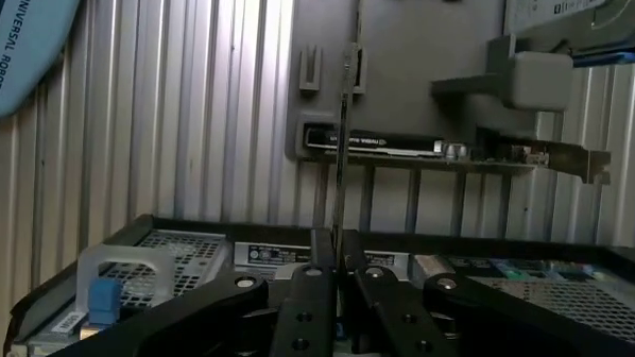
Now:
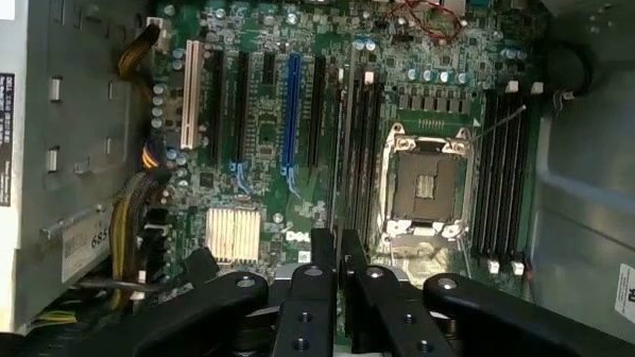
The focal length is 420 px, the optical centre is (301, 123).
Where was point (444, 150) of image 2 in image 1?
out of view
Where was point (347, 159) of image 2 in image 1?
out of view
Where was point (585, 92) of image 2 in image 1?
out of view
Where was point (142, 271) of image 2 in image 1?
out of view
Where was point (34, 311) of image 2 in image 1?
out of view
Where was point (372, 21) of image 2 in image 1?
hidden
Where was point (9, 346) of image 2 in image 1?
out of view
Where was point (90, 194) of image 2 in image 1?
out of view
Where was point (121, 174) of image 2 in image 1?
out of view
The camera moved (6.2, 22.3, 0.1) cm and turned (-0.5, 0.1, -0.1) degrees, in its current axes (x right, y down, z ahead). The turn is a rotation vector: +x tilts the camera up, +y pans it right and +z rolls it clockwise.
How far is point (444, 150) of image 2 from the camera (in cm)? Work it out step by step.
Match in image 1: out of view, so can't triangulate
Depth by eye ≈ 34.7 cm
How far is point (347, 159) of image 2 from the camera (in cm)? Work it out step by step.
Match in image 1: out of view, so can't triangulate
Depth by eye ≈ 34.6 cm
